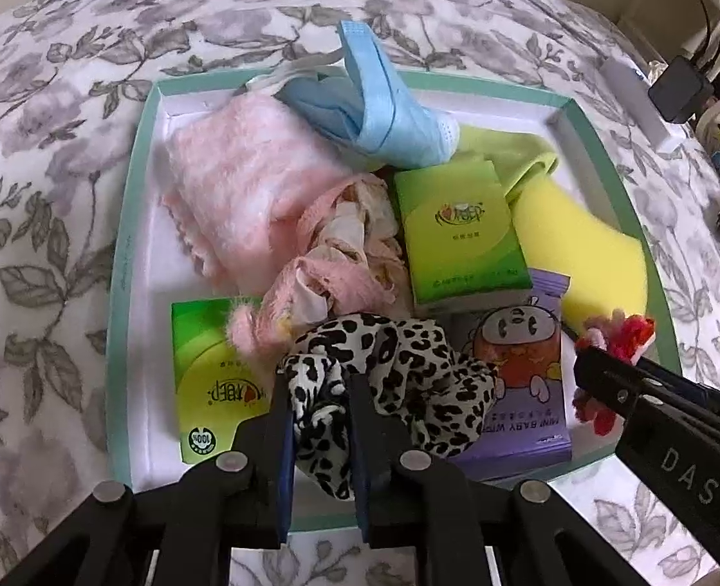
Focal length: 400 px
| the green tissue pack located at <221, 371> to the tray located at <127, 255> straight line | 74 millimetres |
| sensor-to-pixel <353, 522> distance | 131 millimetres |
| the crumpled blue face mask located at <381, 113> depth | 142 millimetres |
